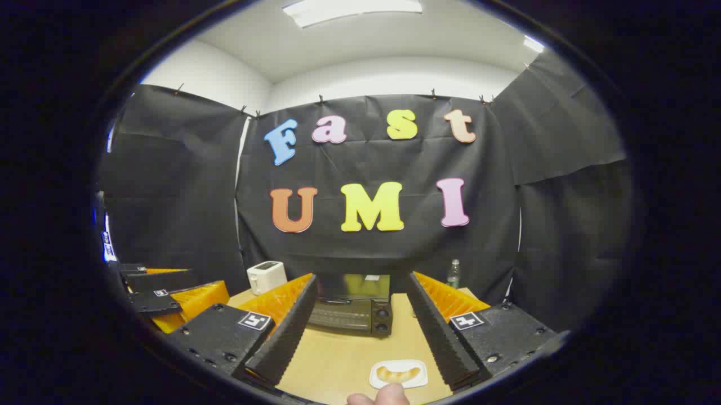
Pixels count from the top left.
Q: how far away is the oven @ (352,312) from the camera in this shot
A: 45.4 cm.
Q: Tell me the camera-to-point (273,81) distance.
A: 158.6 cm.
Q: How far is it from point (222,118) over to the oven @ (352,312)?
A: 132.0 cm.
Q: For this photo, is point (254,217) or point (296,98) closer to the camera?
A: Point (254,217).
